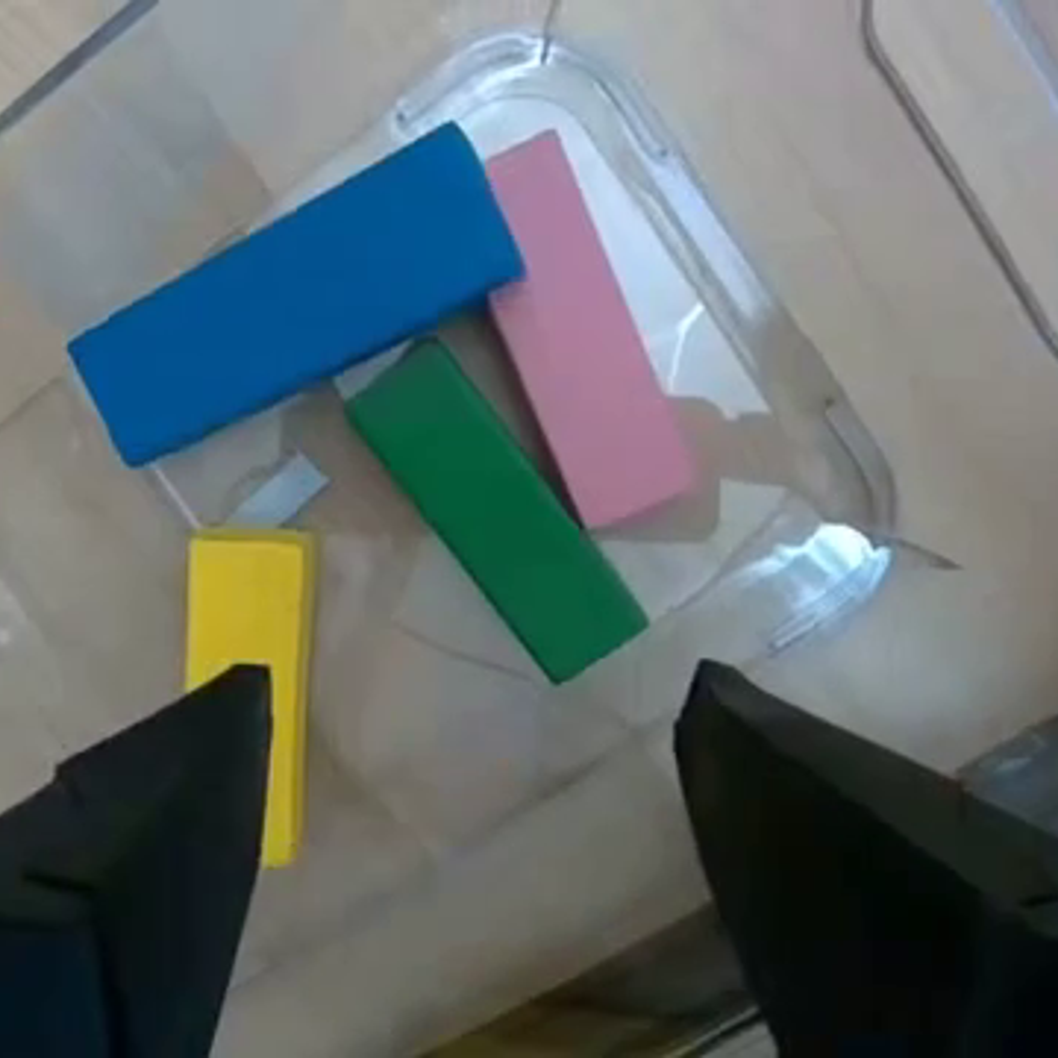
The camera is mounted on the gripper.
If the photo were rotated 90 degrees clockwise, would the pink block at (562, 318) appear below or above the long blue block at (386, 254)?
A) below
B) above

A

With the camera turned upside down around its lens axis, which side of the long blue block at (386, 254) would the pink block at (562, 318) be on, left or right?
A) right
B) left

B

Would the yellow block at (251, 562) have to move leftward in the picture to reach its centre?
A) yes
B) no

B

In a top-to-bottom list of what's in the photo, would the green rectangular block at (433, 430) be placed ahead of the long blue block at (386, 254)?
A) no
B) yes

A

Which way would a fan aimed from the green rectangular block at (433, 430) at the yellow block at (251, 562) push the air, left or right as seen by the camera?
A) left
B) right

A

